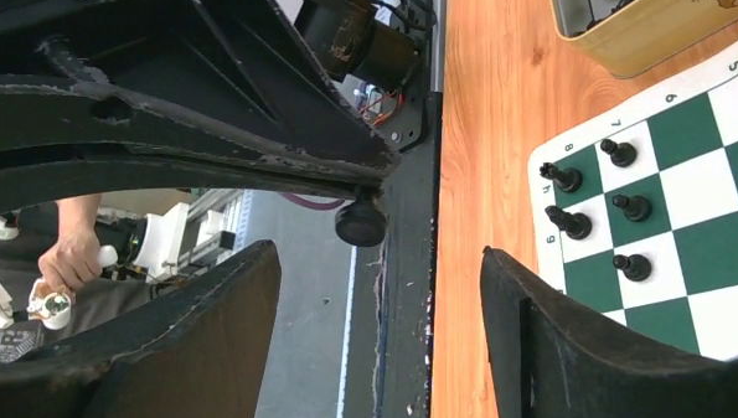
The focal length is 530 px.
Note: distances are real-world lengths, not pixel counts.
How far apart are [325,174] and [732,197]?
22.8cm

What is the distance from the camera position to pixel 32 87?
11.3cm

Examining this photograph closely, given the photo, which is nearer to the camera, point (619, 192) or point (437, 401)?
point (619, 192)

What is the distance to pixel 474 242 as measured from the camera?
421 millimetres

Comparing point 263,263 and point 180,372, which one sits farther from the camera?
point 263,263

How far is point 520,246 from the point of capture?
38.0cm

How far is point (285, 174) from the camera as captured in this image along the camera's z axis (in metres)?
0.156

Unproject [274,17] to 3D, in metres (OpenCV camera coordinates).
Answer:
(-0.029, -0.059, 0.163)

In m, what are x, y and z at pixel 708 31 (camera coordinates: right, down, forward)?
(0.199, -0.104, 0.295)

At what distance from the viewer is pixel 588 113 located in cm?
35.7

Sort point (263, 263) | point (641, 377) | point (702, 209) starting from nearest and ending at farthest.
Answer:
point (641, 377), point (263, 263), point (702, 209)

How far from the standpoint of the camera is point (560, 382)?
0.240 ft

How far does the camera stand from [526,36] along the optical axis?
17.04 inches

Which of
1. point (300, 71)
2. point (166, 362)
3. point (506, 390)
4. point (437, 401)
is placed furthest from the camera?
point (437, 401)

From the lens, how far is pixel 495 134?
43.4 cm

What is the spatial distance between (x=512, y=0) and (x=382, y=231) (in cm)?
38.2

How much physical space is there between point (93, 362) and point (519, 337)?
6.9cm

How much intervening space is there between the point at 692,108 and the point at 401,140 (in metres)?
0.290

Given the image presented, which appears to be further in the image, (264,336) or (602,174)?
(602,174)

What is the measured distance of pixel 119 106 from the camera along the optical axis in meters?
0.127

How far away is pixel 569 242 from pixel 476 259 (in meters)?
0.087

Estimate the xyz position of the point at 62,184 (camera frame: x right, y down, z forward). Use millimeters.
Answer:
(-78, -7, 140)

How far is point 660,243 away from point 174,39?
0.268 metres
